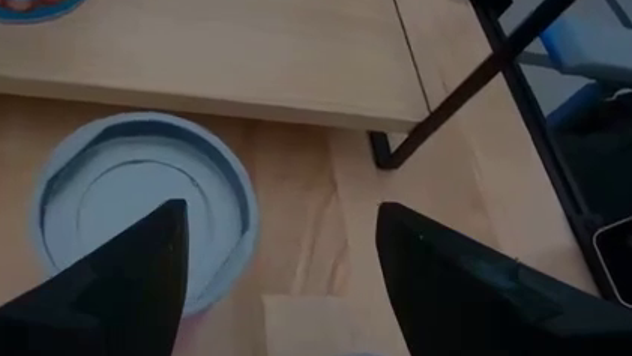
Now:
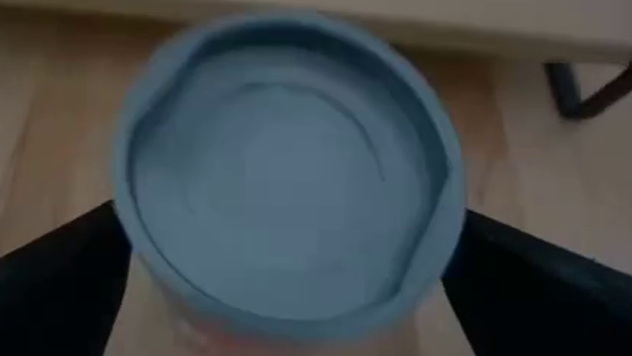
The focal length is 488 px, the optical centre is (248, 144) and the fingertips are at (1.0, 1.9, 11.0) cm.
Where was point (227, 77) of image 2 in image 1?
[112, 156]
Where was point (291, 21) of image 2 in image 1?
[158, 121]
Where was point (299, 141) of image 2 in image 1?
[160, 197]
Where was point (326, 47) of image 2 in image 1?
[180, 137]
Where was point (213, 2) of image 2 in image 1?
[110, 88]
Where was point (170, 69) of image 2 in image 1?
[73, 153]
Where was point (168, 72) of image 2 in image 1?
[72, 155]
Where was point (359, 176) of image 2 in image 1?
[200, 217]
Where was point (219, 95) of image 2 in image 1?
[107, 169]
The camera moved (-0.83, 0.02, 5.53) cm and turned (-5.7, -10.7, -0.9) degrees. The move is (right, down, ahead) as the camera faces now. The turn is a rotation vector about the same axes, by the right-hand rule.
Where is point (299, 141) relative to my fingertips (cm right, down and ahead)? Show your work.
Match in image 1: (160, 197)
Lens distortion: small
Corrected for the turn = (160, 197) rotated by (5.7, 10.7, 0.9) degrees = (252, 147)
Shift in x = 252 - 299 = -47 px
Pixels from centre = 252 - 248 = 4 px
Depth = (focal length * move right - pixels from centre * move ahead) / shift = (488 * (-0.83) - 4 * 5.53) / (-47) = (-405.04 - 22.12) / (-47) = -427.16 / (-47) = 9.1 cm
Right of the camera = (x - centre x) * depth / focal length = (299 - 248) * 9.1 / 488 = 1.0 cm
Down from the camera = (y - centre y) * depth / focal length = (141 - 144) * 9.1 / 488 = -0.1 cm
Offset = (right, down, depth) - fingertips = (1.0, -0.1, 9.1) - (1.0, 1.9, 11.0) = (0.0, -2.0, -1.9) cm
Between the fingers? no
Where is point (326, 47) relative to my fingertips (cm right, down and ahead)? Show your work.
Match in image 1: (180, 137)
Lens distortion: small
Corrected for the turn = (180, 137) rotated by (5.7, 10.7, 0.9) degrees = (272, 88)
Shift in x = 272 - 326 = -54 px
Pixels from centre = 272 - 248 = 24 px
Depth = (focal length * move right - pixels from centre * move ahead) / shift = (488 * (-0.83) - 24 * 5.53) / (-54) = (-405.04 - 132.72) / (-54) = -537.76 / (-54) = 10.0 cm
Right of the camera = (x - centre x) * depth / focal length = (326 - 248) * 10.0 / 488 = 1.6 cm
Down from the camera = (y - centre y) * depth / focal length = (47 - 144) * 10.0 / 488 = -2.0 cm
Offset = (right, down, depth) - fingertips = (1.6, -2.0, 10.0) - (1.0, 1.9, 11.0) = (0.6, -3.9, -1.0) cm
Between the fingers? no
